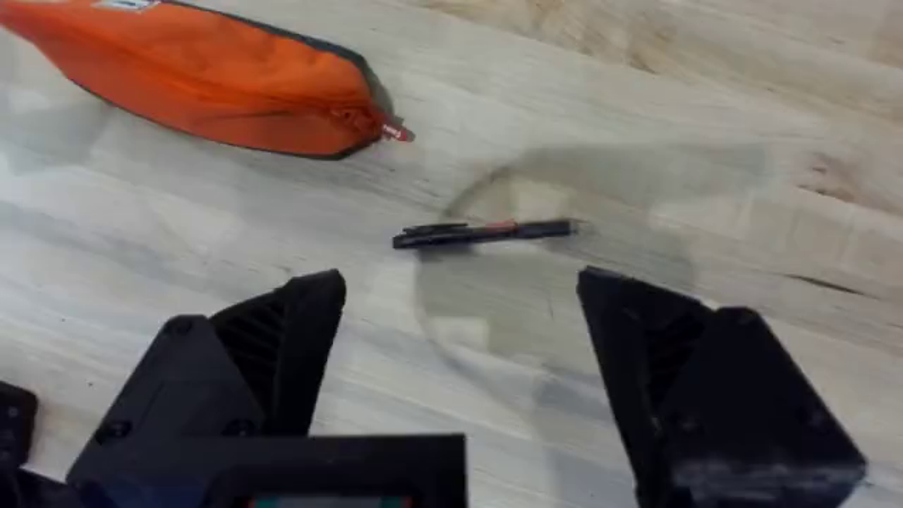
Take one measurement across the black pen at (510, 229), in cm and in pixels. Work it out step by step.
Actual span ≈ 13.2 cm
Edge pixels: (393, 238), (576, 224)
Apparent span = √((576 - 393)² + (238 - 224)²) = 184 px
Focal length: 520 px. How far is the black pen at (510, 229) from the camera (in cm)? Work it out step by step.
Distance = focal length × actual span / apparent span = 520 × 13.2 / 184 = 37.3 cm
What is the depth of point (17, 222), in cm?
41.2
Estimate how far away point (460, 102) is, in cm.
36.6
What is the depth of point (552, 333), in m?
0.38
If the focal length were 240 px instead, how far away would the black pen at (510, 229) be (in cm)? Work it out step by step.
Distance = focal length × actual span / apparent span = 240 × 13.2 / 184 = 17.2 cm
